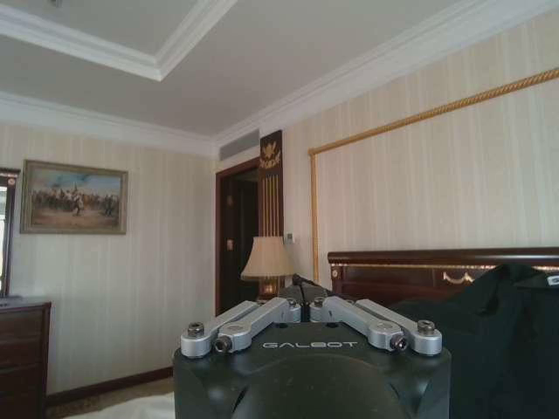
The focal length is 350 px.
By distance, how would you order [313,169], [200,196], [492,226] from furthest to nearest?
[200,196]
[313,169]
[492,226]

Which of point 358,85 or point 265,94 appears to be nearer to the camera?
point 358,85

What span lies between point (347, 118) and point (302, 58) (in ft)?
1.613

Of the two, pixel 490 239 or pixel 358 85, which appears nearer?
pixel 490 239

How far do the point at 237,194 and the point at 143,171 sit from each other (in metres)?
0.931

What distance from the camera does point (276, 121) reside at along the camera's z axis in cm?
294.3

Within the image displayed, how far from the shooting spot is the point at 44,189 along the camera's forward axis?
2707 mm

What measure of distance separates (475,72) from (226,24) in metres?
1.332

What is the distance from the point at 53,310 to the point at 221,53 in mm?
2318

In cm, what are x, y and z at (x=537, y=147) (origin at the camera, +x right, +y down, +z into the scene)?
(113.0, -29.3, 151.1)

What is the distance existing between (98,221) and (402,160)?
248.0 cm

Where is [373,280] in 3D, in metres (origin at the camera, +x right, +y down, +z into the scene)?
(0.551, 0.399, 2.070)

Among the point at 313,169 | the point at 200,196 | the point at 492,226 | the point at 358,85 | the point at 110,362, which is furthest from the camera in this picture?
the point at 200,196

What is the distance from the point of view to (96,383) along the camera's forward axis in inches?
110.69

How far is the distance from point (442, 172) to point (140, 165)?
258.9 centimetres

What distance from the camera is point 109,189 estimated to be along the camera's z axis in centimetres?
301.3

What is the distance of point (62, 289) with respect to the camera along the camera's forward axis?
2.729 m

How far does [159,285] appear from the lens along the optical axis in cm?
322.1

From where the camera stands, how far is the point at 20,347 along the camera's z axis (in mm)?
2188

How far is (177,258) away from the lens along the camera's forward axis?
11.010 ft

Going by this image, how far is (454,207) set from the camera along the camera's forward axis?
69.56 inches

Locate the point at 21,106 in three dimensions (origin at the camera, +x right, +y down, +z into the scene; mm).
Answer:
(-2032, -846, 2665)

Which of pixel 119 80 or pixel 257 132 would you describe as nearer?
pixel 119 80
